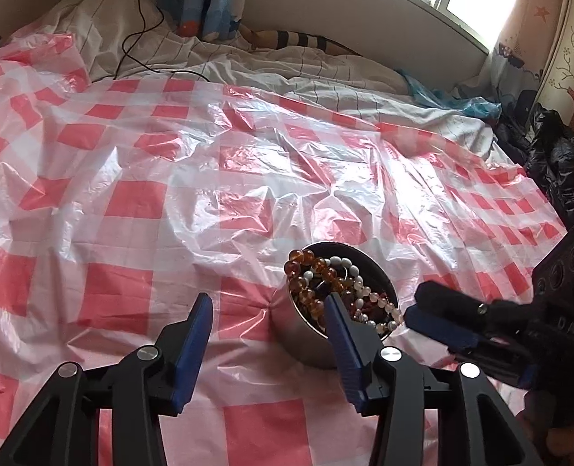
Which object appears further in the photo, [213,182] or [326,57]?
[326,57]

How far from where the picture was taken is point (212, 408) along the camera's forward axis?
6.27 inches

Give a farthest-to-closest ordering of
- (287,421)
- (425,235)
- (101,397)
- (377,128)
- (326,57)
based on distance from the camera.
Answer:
(326,57) > (377,128) > (425,235) > (287,421) > (101,397)

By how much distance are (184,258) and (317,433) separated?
171 mm

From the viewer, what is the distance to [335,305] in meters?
0.120

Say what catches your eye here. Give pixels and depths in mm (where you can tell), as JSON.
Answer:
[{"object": "amber strand", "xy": [304, 265]}, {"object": "red-and-white checked plastic sheet", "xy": [177, 187], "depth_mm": 276}, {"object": "black cable", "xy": [143, 28]}, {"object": "round metal tin", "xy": [304, 343], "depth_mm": 192}, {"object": "white quilt", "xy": [313, 69], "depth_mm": 692}]

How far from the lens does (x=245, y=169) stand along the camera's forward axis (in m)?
0.347

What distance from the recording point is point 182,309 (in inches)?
7.73

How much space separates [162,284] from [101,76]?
535 mm

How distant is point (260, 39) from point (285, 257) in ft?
2.539

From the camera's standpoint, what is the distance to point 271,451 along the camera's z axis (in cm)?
14.5

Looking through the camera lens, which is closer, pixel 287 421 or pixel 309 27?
pixel 287 421

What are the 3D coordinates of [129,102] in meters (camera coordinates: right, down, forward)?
(-0.265, -0.223, 0.385)

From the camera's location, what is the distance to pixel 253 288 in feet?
0.765

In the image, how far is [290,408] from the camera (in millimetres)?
168

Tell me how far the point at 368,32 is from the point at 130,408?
1.177 metres

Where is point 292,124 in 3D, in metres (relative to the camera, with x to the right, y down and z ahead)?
(0.011, -0.192, 0.473)

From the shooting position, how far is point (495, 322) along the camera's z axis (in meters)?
0.111
